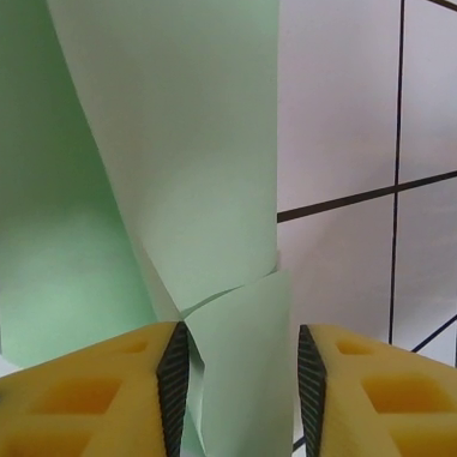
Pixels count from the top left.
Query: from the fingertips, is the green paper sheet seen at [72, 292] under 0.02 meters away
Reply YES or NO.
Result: NO
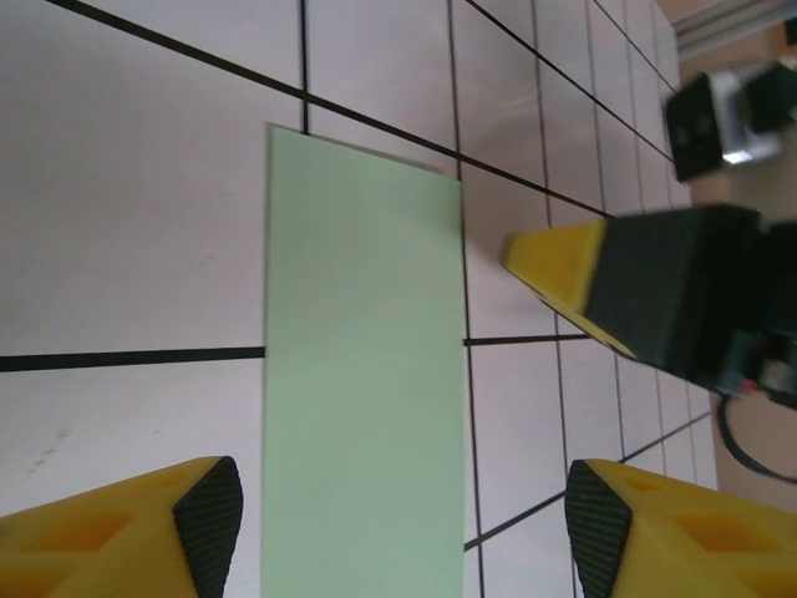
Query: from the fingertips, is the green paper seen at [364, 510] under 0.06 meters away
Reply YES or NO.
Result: NO
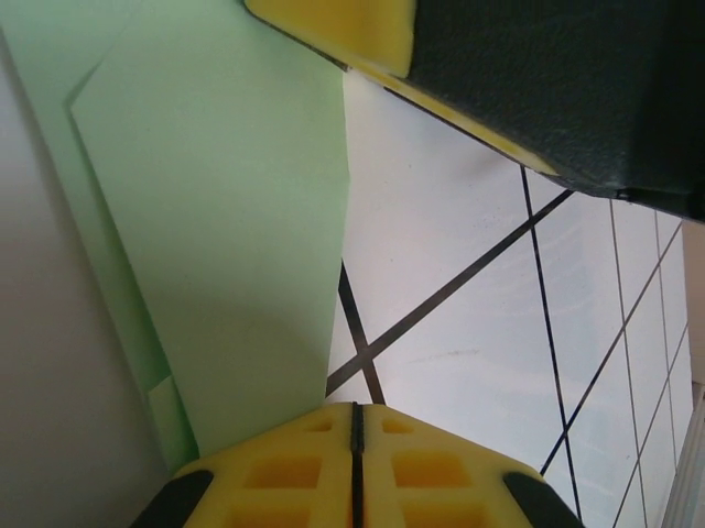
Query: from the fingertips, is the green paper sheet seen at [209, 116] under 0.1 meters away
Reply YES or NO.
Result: YES
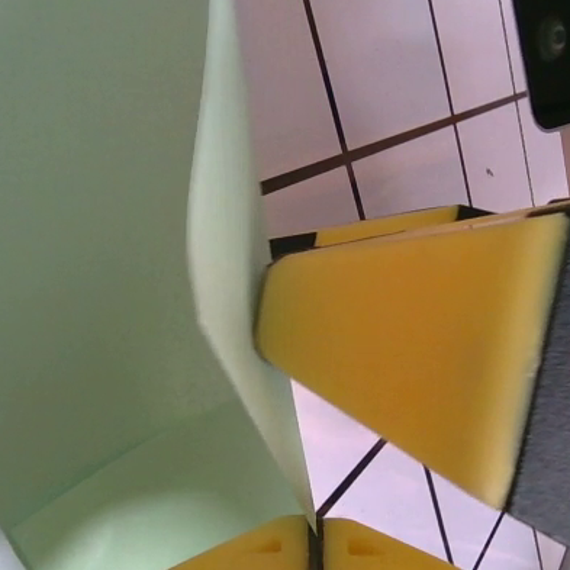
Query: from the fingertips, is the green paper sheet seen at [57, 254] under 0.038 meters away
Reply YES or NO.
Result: NO
